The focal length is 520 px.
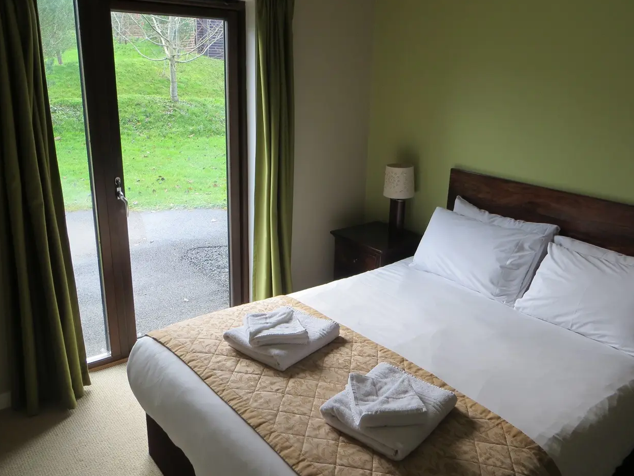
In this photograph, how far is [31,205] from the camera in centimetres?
242

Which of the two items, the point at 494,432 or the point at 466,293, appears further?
the point at 466,293

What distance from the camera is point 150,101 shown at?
2.93 m

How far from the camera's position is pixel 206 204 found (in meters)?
3.30

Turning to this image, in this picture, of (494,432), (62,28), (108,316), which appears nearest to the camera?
(494,432)

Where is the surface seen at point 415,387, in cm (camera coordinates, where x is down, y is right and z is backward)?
(51, 34, -178)

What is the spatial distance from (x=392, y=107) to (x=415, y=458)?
2.54m

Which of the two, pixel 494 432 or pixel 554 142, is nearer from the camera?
pixel 494 432

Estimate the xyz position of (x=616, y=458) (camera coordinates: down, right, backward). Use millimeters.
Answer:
(796, 1082, -1853)

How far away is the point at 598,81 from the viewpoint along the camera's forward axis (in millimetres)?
2473

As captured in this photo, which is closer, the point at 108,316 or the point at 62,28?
the point at 62,28

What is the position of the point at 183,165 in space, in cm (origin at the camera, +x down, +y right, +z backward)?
(-44, -80, -313)

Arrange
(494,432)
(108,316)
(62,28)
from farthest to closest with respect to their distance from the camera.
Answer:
(108,316), (62,28), (494,432)

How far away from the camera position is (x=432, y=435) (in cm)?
165

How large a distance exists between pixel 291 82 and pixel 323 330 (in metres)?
1.68

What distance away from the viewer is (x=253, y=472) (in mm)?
1567

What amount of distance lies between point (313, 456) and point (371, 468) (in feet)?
0.58

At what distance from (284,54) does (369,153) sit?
103 cm

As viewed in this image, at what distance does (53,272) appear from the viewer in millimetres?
2573

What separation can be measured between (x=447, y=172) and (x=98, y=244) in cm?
213

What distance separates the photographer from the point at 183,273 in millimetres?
3338

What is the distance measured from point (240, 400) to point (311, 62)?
2304 mm

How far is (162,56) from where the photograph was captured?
2912 millimetres
